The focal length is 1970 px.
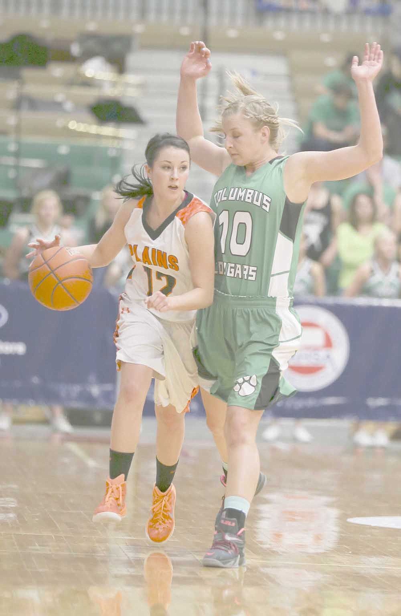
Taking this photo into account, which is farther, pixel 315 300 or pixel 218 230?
pixel 315 300

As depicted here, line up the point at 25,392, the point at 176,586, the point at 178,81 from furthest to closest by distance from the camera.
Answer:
the point at 178,81
the point at 25,392
the point at 176,586

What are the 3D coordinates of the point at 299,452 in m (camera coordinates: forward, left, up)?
(16.51, -0.83, -1.21)

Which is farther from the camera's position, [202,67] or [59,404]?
[59,404]

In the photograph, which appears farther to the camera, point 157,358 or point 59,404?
point 59,404

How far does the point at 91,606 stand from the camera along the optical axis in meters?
6.38

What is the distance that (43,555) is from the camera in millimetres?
7854

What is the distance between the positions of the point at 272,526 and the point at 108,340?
7.96 m

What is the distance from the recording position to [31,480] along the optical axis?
12152 mm

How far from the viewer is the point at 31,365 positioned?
1747 cm

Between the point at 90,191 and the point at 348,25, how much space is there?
11.0 metres

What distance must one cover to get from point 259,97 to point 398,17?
24.8m

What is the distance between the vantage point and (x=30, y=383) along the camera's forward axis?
17472 millimetres

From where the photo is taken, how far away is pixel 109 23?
3189cm

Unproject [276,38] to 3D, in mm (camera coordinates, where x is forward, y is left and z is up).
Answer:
(32513, -1257, 4455)

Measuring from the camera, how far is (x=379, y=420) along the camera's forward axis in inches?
707

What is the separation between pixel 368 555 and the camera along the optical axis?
8.52m

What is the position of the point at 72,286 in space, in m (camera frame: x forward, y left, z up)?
(8.80, 0.57, 0.10)

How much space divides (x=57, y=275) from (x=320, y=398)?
932cm

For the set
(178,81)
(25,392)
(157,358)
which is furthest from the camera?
(178,81)

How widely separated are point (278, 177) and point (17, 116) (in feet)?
57.6

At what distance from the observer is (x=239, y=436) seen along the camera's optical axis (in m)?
7.85

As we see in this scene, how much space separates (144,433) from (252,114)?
33.9 ft
